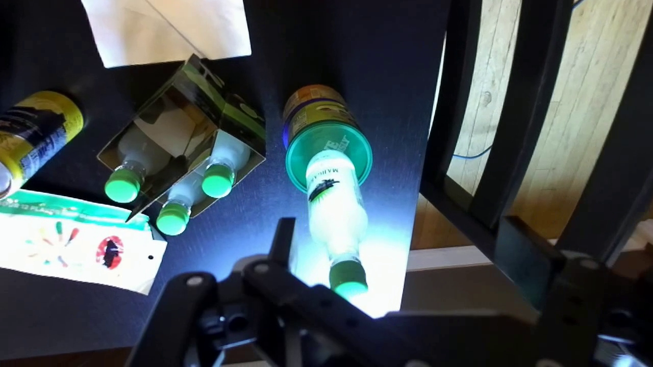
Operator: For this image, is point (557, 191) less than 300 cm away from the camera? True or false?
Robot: True.
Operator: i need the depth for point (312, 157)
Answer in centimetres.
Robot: Maybe 37 cm.
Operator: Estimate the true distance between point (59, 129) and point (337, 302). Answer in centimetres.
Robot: Close to 42 cm.
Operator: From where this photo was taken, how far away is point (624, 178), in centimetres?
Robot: 33 cm.
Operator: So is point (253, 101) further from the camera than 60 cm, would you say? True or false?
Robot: False.
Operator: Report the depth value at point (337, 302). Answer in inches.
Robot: It's 4 in away.
